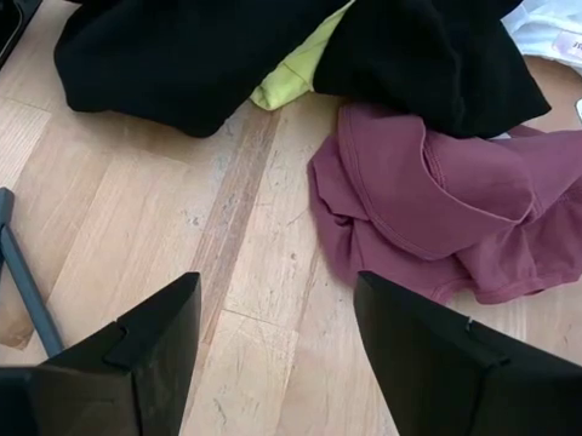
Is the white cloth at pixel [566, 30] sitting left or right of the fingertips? Right.
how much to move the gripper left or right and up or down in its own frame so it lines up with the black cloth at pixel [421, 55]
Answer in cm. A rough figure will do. Right 9 cm, up 7 cm.
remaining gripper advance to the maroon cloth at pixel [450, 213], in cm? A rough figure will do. 9 cm.
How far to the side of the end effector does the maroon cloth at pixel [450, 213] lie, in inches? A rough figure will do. Right 4 in.
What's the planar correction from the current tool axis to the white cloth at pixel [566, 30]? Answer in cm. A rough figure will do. Right 24 cm, up 9 cm.
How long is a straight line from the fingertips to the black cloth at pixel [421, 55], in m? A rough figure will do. 0.17 m.
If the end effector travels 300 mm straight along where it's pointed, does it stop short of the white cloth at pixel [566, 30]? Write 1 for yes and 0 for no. 0
